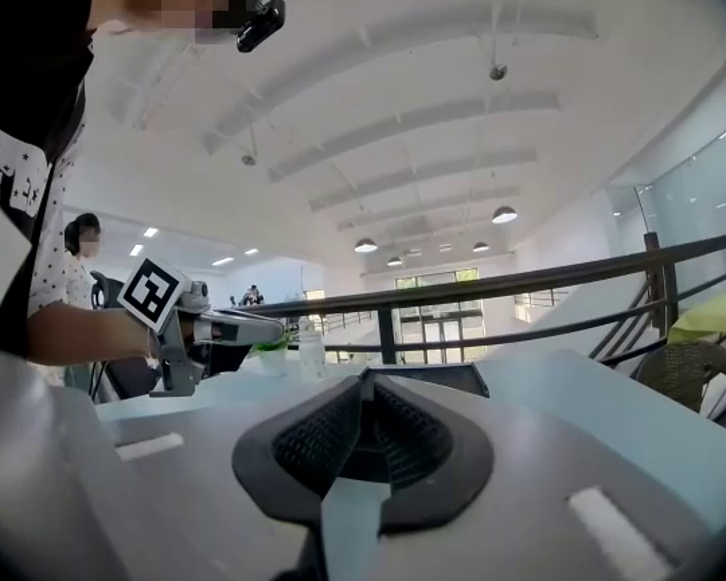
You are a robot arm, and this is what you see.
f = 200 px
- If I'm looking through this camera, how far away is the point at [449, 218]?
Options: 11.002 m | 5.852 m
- 5.852 m
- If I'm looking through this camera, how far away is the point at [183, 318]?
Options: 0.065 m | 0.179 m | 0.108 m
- 0.179 m
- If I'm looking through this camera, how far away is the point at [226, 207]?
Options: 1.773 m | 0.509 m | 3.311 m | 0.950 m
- 3.311 m
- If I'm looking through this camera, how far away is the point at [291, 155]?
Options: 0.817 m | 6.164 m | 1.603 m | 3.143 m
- 3.143 m
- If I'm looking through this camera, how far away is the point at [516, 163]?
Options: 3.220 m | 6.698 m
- 3.220 m
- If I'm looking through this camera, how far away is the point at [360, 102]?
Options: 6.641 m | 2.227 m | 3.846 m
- 2.227 m
